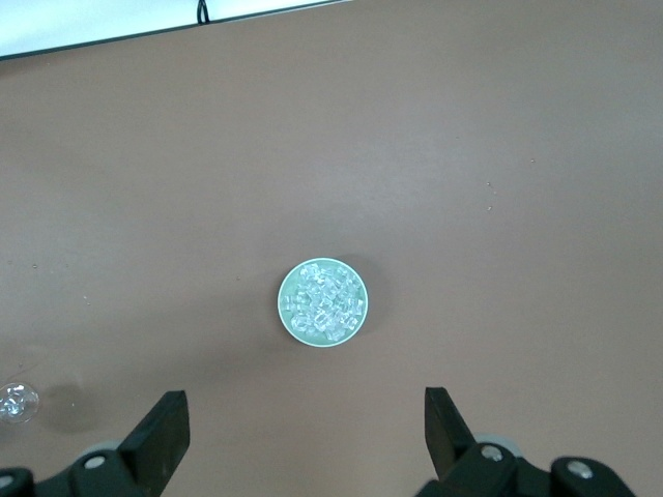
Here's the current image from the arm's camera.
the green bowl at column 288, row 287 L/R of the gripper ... left
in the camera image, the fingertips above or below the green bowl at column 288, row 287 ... below
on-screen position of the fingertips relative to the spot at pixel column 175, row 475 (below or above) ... above
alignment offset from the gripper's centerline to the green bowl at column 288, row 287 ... left by 5.3 cm, down by 4.7 cm
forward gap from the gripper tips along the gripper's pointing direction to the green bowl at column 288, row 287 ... 43.7 cm
